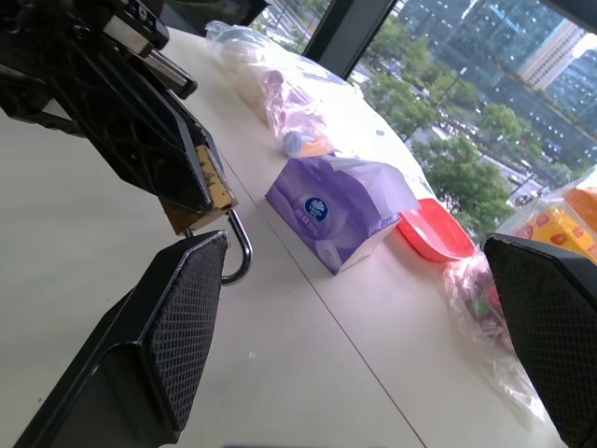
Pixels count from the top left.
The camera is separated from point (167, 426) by 0.067 m.
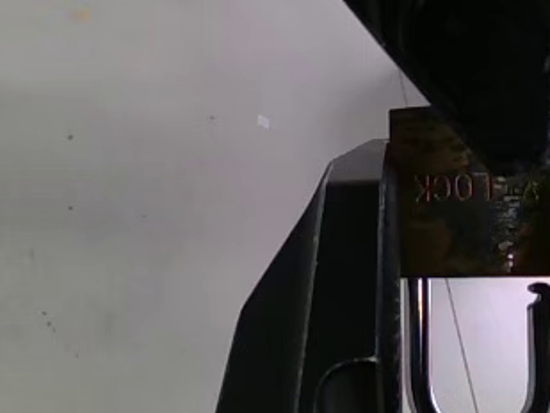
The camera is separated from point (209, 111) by 0.278 m.
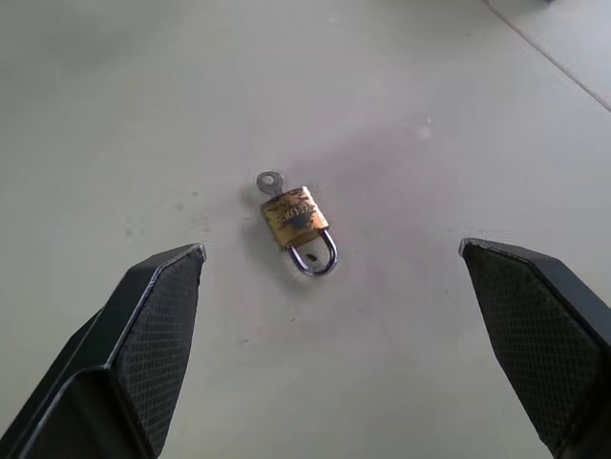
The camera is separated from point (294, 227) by 0.174 m.
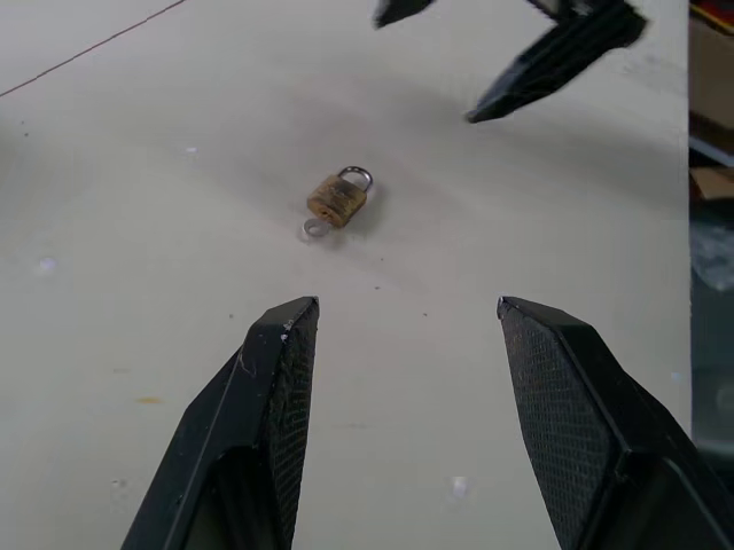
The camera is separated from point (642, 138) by 0.330 m.
